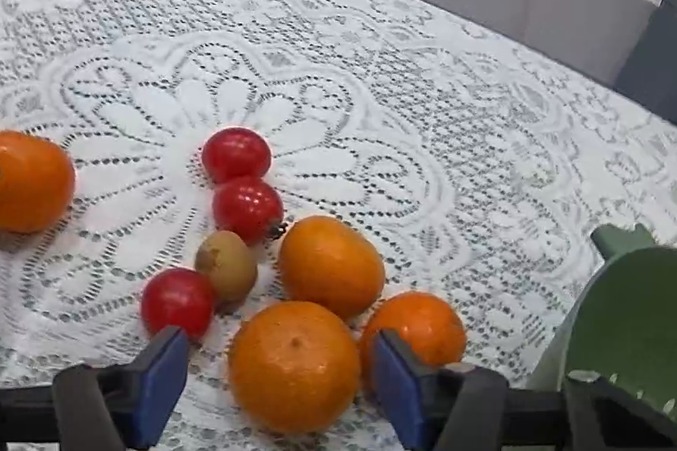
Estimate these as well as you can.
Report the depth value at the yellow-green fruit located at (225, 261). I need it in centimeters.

22.0 centimetres.

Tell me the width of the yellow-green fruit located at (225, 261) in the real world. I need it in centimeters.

2.0 centimetres.

